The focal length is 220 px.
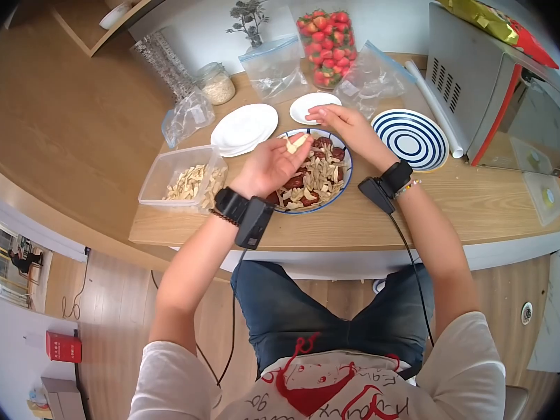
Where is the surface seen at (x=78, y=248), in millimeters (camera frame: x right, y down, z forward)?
(-2600, 468, 1835)

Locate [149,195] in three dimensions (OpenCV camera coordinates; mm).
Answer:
(-381, -45, 546)

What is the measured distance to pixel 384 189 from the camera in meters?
0.31

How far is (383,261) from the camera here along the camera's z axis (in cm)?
80.1

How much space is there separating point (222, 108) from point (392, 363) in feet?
2.69

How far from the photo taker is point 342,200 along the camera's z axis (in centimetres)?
39.5

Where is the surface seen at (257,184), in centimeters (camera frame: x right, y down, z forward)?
(-3.2, -3.5, 29.5)

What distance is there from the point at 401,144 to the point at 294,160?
0.800 ft

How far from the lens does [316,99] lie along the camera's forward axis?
0.51 meters

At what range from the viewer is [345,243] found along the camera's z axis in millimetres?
365

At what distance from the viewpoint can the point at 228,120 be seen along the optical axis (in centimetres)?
55.0

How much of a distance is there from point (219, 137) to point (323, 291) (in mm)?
948

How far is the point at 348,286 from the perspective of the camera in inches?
42.25

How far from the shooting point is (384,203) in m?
0.32

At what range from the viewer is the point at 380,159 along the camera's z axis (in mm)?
294

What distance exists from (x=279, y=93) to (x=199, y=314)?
1301 millimetres

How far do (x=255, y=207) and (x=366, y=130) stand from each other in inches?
8.02
